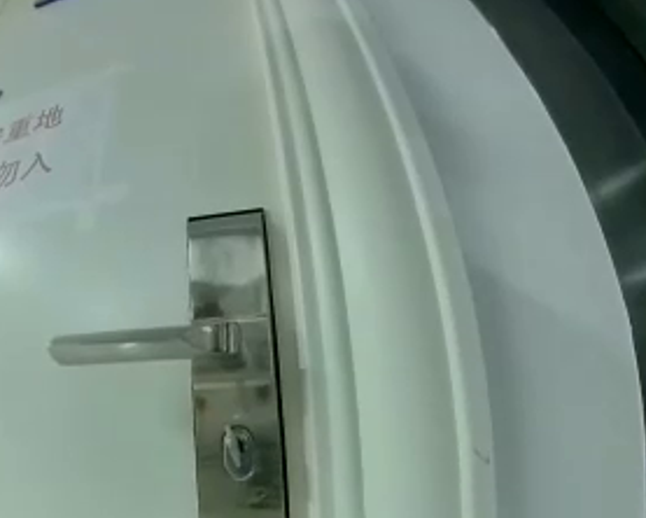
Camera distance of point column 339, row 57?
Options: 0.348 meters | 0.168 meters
0.348 meters
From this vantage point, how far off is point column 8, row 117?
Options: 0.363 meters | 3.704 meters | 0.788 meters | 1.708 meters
0.363 meters
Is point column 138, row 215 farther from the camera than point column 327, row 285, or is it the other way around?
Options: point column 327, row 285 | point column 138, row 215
point column 138, row 215
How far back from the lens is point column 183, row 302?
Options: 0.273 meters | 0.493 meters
0.273 meters
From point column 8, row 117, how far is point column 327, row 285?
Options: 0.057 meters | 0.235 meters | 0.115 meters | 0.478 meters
0.478 meters
